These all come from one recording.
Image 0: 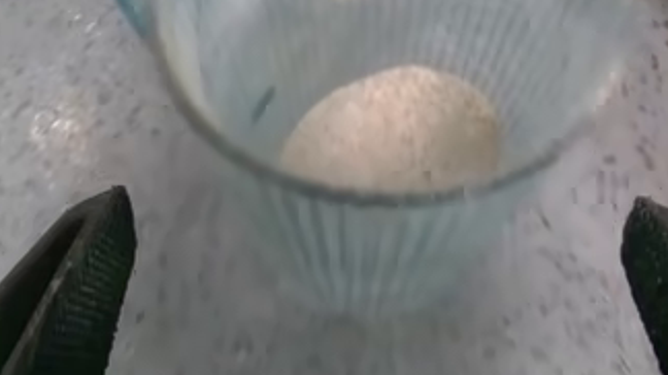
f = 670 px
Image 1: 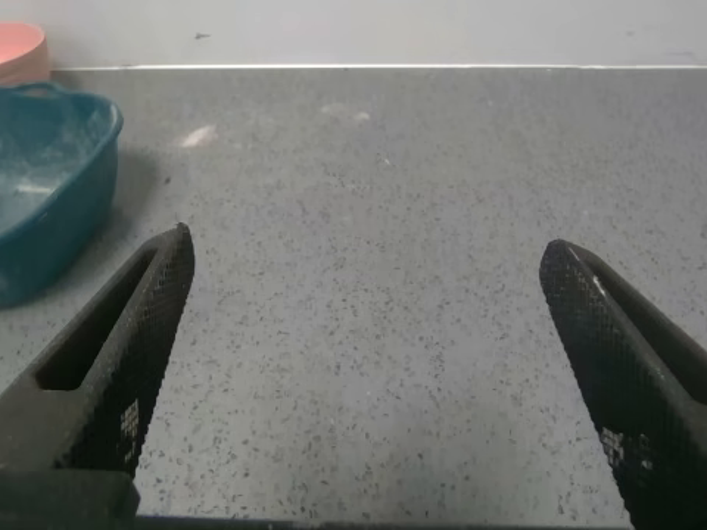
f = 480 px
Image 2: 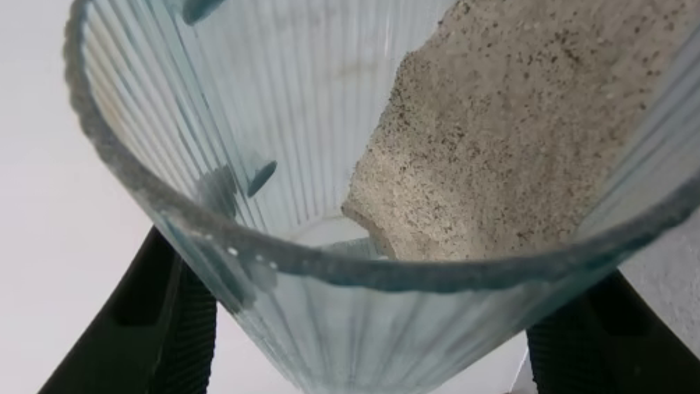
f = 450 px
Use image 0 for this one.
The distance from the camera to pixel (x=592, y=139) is 227 millimeters.
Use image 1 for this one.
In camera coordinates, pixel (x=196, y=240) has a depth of 377 millimeters.
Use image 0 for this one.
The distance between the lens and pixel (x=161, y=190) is 222 millimeters.
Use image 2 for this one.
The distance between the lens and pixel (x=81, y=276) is 389 millimeters.
